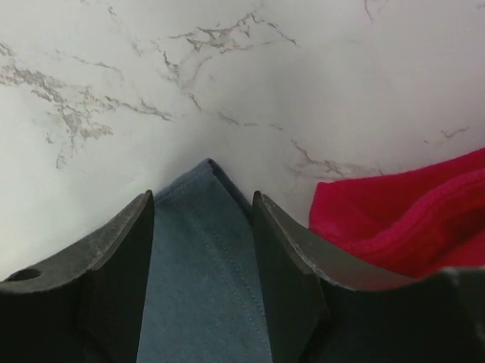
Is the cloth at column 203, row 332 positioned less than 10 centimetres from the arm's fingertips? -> Yes.
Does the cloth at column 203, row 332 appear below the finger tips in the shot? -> Yes.
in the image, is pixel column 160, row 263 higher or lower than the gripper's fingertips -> Lower.
